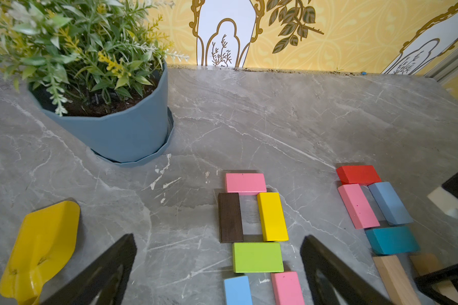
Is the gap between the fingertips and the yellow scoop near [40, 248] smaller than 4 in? No.
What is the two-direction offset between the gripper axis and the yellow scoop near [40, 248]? 7.4 in left and 3.4 in down.
